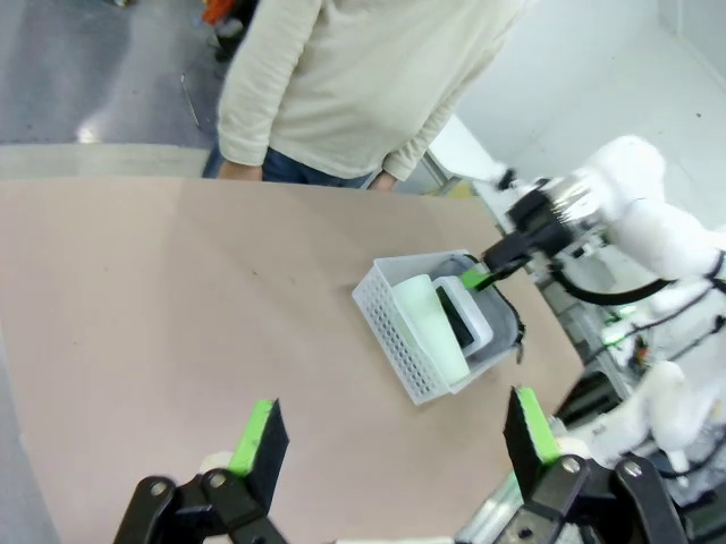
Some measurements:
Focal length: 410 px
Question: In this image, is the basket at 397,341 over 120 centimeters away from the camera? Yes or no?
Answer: No

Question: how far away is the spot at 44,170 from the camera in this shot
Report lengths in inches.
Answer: Roughly 49.0 inches from the viewpoint.

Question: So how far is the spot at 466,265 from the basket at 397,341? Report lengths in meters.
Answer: The distance is about 0.236 meters.

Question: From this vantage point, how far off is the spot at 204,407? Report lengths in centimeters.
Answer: Its depth is about 38.0 centimeters.

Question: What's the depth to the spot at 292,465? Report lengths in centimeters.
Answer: Somewhere near 40.1 centimeters.

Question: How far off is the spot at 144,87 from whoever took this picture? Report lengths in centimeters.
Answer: Roughly 187.3 centimeters from the viewpoint.

